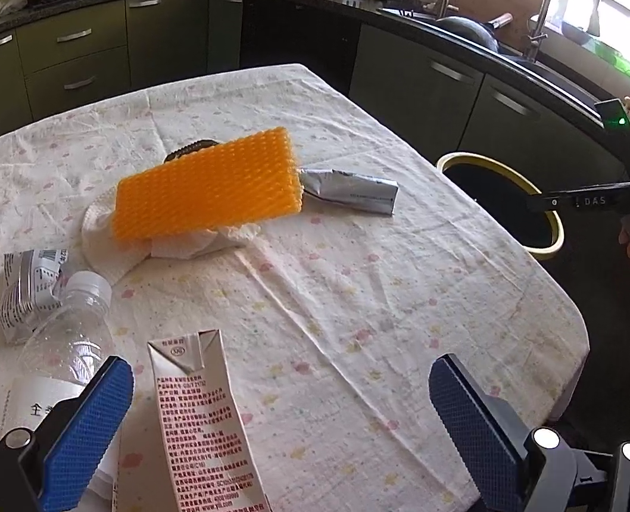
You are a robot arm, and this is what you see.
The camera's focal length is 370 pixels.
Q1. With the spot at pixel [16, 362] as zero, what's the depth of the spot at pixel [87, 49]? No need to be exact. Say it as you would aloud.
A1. Ninety-one centimetres.

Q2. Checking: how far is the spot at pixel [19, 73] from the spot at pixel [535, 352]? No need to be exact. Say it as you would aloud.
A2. One hundred sixty-six centimetres.

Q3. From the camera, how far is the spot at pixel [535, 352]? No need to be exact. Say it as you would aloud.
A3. Twenty-six centimetres.

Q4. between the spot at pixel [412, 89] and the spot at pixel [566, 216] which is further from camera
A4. The spot at pixel [412, 89].

